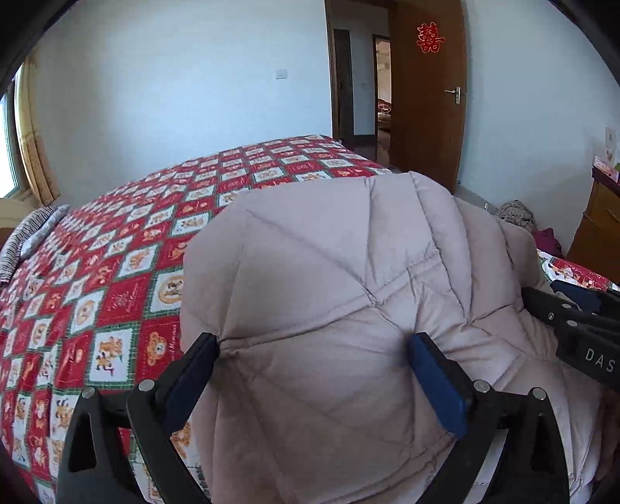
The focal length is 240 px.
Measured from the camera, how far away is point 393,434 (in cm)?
7.8

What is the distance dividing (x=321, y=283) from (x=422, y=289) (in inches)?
2.06

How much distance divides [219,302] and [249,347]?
2.9 cm

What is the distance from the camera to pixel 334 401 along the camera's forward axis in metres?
0.090

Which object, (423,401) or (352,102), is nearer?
(423,401)

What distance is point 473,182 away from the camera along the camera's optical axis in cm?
163.2

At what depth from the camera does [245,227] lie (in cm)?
13.4

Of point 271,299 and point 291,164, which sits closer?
point 271,299

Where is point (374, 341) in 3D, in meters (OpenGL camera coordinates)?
(0.029, -0.035, -0.105)

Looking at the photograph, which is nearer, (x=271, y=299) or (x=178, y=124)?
(x=271, y=299)

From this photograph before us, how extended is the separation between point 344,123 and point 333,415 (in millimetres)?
4108

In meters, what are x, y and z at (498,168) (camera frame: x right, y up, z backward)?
(1.445, 0.774, -1.323)

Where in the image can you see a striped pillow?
(16,240)

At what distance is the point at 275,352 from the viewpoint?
103 millimetres

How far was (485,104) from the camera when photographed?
116.6 centimetres

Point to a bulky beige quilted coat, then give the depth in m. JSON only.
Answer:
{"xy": [341, 302], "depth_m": 0.115}

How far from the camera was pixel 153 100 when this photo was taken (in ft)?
4.035

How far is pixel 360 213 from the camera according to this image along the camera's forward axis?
132 mm

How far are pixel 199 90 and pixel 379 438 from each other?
2163 millimetres
